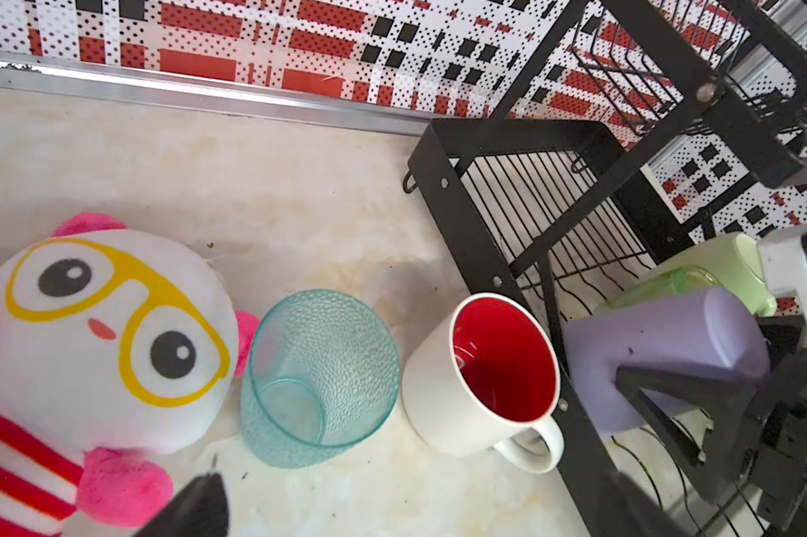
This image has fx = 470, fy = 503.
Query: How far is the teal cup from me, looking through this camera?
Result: 30.0 cm.
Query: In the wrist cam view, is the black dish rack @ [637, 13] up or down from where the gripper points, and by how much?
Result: Up: 7.4 cm.
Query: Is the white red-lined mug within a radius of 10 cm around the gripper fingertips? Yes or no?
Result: No.
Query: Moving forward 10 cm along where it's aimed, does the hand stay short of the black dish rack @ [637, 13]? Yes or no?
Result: Yes.
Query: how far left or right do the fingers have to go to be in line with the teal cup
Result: Left: 5.3 cm.
